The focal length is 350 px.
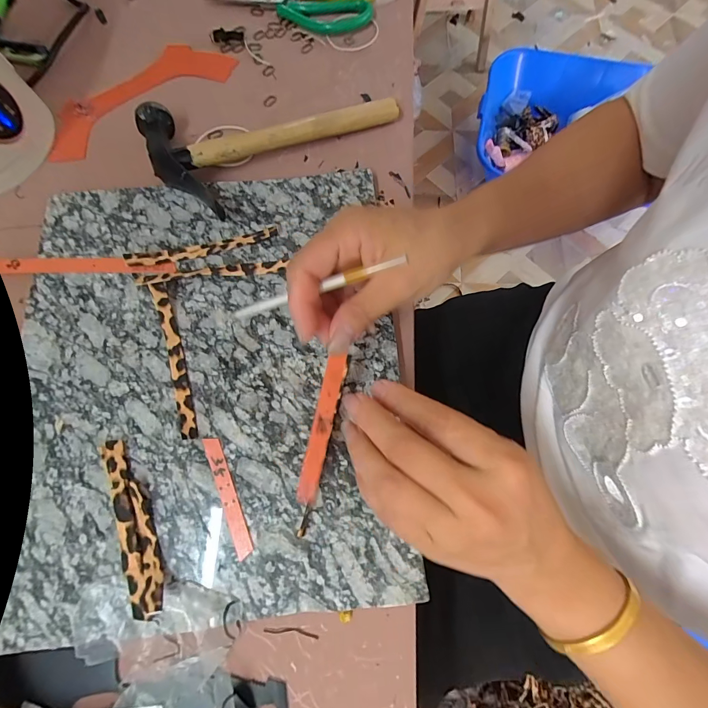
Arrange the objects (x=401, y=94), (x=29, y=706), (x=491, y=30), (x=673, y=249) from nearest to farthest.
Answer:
1. (x=673, y=249)
2. (x=29, y=706)
3. (x=401, y=94)
4. (x=491, y=30)

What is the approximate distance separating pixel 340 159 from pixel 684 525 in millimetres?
384

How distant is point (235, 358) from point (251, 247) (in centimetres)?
10.1

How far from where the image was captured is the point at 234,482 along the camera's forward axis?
25.2 centimetres

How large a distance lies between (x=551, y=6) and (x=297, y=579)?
6.566 ft

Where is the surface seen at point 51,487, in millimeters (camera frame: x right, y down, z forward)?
(-219, 97, 252)

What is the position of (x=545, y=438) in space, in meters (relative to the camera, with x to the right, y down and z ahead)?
(0.159, 0.070, 0.290)

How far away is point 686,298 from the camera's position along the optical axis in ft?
0.486

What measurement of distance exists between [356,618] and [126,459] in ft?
0.657

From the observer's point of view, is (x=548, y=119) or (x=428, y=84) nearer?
(x=548, y=119)

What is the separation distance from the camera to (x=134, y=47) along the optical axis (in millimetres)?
436

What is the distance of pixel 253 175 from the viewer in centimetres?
34.4

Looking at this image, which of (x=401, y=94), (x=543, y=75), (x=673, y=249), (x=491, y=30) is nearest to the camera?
(x=673, y=249)

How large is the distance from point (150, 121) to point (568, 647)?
50.3 cm

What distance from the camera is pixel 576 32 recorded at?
1303mm

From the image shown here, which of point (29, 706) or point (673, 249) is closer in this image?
point (673, 249)

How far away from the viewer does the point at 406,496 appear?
15.8 cm

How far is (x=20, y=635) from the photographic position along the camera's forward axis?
0.226 m

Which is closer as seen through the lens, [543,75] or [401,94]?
[401,94]

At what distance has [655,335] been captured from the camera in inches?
6.27

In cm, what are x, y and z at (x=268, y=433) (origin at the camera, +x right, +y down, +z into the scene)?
(-6.5, 6.0, 26.2)

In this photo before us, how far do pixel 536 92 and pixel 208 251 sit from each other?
4.311ft

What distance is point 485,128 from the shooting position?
3.383 ft
